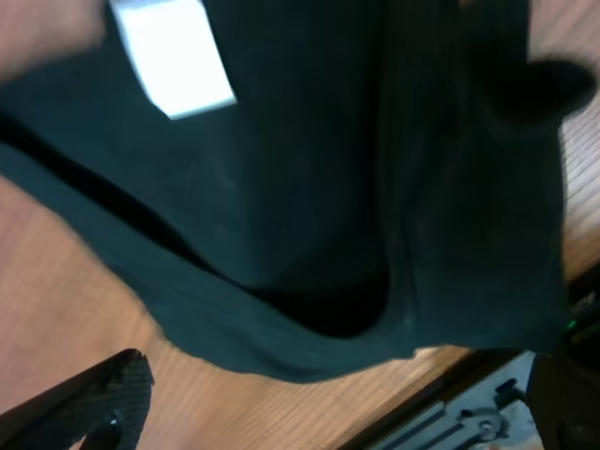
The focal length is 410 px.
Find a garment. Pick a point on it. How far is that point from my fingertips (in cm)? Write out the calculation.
Where the fingertips would meet: pixel (338, 372), depth ≈ 9.5 cm
Garment: pixel (321, 220), depth ≈ 23.1 cm
Ahead = object depth − fingertip depth = 23.1 − 9.5 = 13.6 cm
Right of the fingertips ≈ -1.0 cm
Down from the fingertips ≈ -3.6 cm
Total distance = √(ahead² + right² + down²) = √(13.6² + (-1.0)² + (-3.6)²) = 14.1 cm
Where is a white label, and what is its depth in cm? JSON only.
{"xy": [165, 31], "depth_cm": 19.0}
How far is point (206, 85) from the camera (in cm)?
19.9
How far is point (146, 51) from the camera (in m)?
0.194
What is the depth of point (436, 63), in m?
0.188
